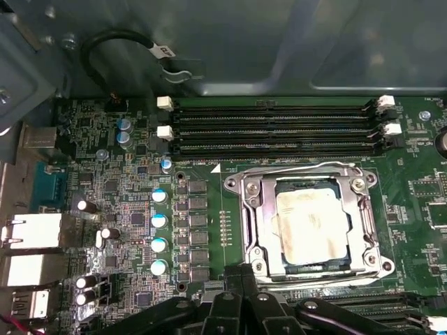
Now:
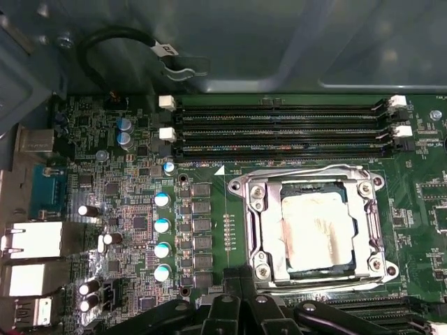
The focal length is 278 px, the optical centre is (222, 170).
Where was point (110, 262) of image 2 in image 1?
[108, 257]
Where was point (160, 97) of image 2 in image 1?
[158, 98]
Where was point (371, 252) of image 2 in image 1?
[366, 248]
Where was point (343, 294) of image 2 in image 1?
[339, 290]
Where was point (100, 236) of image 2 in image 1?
[99, 232]
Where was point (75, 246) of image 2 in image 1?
[73, 240]
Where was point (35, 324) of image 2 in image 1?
[31, 316]
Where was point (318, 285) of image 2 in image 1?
[313, 279]
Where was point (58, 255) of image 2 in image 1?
[56, 245]
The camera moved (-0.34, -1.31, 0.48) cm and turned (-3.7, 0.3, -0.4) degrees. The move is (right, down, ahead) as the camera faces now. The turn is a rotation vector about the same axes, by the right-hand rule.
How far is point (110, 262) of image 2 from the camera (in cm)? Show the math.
Match in image 1: (108, 257)
Lens distortion: small
With the camera's turn undone = (108, 257) rotated by (3.7, -0.3, 0.4) degrees = (108, 237)
Shift in y = 237 - 262 = -25 px
Pixels from centre = 237 - 170 = 67 px
Depth = (focal length × move down - pixels from centre × move ahead) / shift = (278 × (-1.31) - 67 × 0.48) / (-25) = (-364.18 - 32.16) / (-25) = -396.34 / (-25) = 15.9 cm
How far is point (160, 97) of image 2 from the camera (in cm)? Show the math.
Match in image 1: (158, 98)
Lens distortion: small
With the camera's turn undone = (158, 98) rotated by (3.7, -0.3, 0.4) degrees = (156, 78)
Shift in y = 78 - 97 = -19 px
Pixels from centre = 78 - 170 = -92 px
Depth = (focal length × move down - pixels from centre × move ahead) / shift = (278 × (-1.31) - (-92) × 0.48) / (-19) = (-364.18 - (-44.16)) / (-19) = -320.02 / (-19) = 16.8 cm
